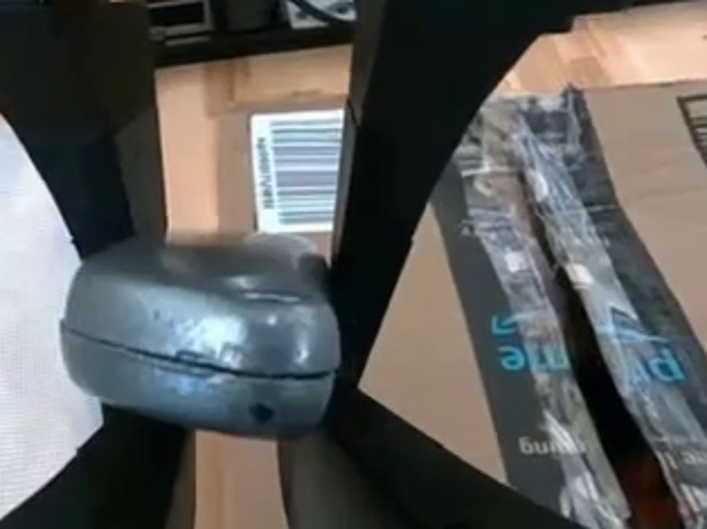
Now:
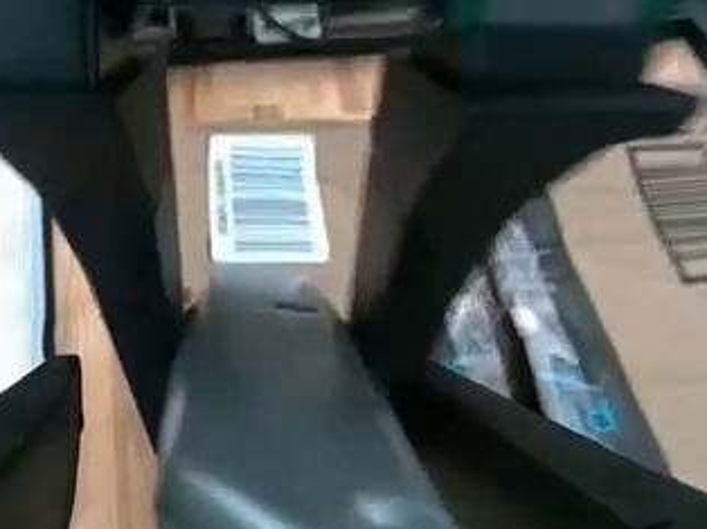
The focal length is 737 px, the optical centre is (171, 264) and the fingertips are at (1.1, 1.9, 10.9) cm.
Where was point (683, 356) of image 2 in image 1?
out of view
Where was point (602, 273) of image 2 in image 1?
[658, 225]
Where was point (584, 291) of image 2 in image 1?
[640, 244]
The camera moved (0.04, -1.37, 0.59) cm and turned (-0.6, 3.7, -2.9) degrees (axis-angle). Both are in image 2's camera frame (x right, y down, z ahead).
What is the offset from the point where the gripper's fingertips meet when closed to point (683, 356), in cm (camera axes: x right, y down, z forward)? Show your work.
Same point in image 1: out of view, so can't triangulate
Depth ≈ 28.5 cm
Right of the camera ≈ 20.1 cm
Down from the camera ≈ 3.6 cm
From the fingertips = (right, down, depth) − fingertips = (20.1, 3.6, 28.5) − (1.1, 1.9, 10.9) = (19.0, 1.7, 17.6) cm
Between the fingers? no
